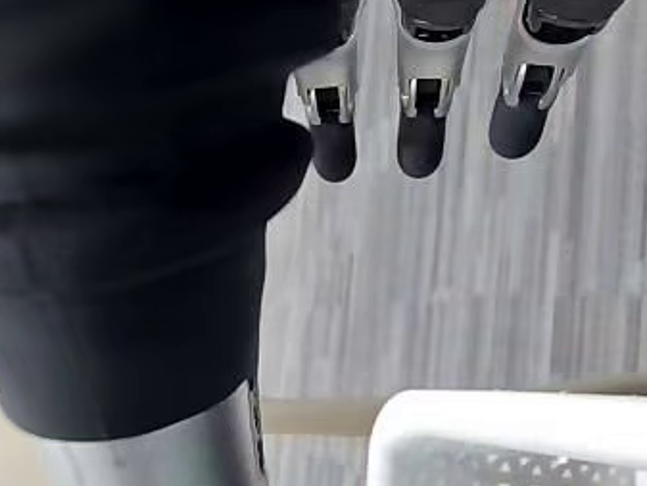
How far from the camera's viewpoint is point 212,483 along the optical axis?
0.220ft

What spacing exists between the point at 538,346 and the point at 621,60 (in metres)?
0.407

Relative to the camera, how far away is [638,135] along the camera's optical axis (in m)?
0.732

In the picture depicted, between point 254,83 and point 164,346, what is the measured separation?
1.09 inches

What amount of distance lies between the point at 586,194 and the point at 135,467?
32.71 inches

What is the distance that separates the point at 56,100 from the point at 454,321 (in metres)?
1.040

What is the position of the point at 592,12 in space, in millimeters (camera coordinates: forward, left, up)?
(104, -48, 41)

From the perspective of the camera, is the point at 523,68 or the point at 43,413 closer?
the point at 43,413

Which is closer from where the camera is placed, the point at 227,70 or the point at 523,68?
the point at 227,70

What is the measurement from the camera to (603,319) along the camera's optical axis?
28.78 inches

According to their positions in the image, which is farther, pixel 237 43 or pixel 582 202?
pixel 582 202

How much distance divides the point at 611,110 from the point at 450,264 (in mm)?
406

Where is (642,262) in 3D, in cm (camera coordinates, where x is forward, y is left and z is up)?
(69.3, -39.4, -2.3)

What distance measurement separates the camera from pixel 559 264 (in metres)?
0.820

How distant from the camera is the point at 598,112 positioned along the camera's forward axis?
0.799 metres

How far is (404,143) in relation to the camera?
18.3cm

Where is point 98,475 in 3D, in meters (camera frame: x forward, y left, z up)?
(0.062, 0.025, -0.025)

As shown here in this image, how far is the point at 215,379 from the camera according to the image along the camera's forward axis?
65mm

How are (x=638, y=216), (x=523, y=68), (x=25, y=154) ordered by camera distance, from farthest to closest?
(x=638, y=216), (x=523, y=68), (x=25, y=154)

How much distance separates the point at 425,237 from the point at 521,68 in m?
1.066

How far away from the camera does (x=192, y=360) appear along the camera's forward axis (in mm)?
62

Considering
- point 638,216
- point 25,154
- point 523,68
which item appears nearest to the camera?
point 25,154

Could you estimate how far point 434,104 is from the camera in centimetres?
16.9
